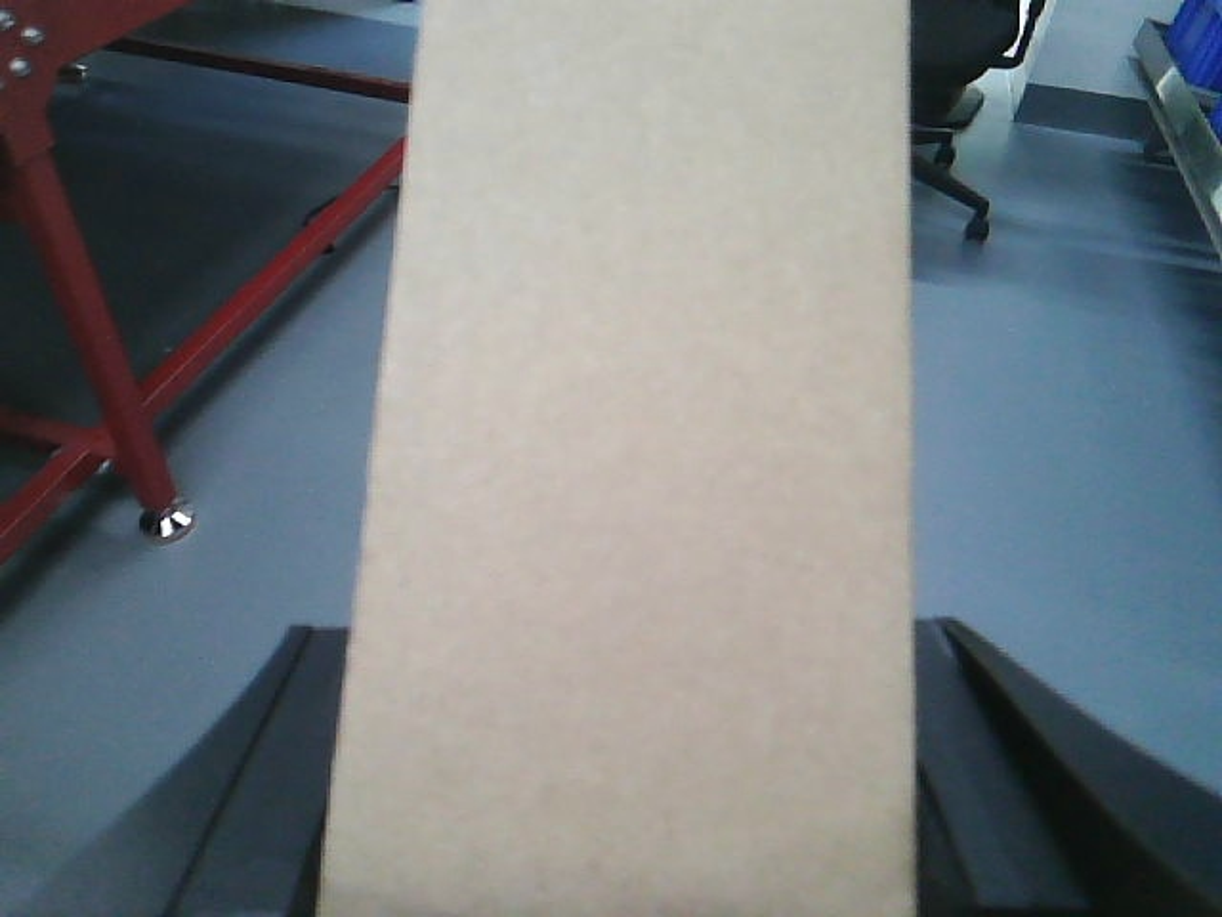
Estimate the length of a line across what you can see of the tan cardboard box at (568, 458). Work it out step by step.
True size ~ 4.6 cm
Edges: (371, 458), (911, 458)
Apparent size = 911 - 371 = 540 px
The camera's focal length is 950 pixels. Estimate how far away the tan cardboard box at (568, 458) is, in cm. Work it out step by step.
Depth = focal length * true size / apparent size = 950 * 4.6 / 540 = 8.1 cm
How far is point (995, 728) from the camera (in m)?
0.088
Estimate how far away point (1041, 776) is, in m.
0.081
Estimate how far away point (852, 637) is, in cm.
7.9
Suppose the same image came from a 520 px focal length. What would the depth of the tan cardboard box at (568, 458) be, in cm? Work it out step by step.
Depth = focal length * true size / apparent size = 520 * 4.6 / 540 = 4.4 cm
